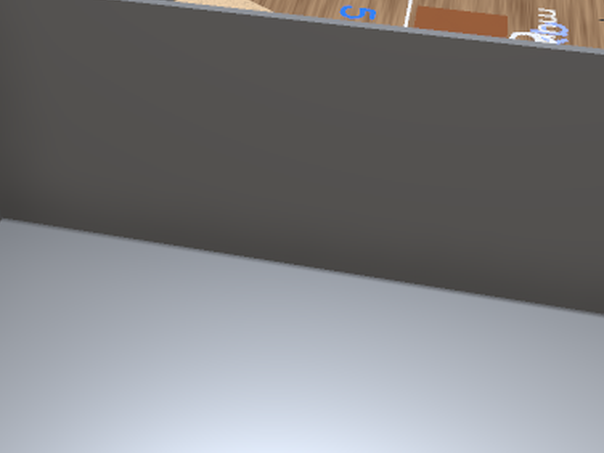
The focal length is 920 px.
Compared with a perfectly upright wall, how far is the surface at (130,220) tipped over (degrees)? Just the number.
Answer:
0
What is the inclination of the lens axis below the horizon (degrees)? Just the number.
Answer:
44
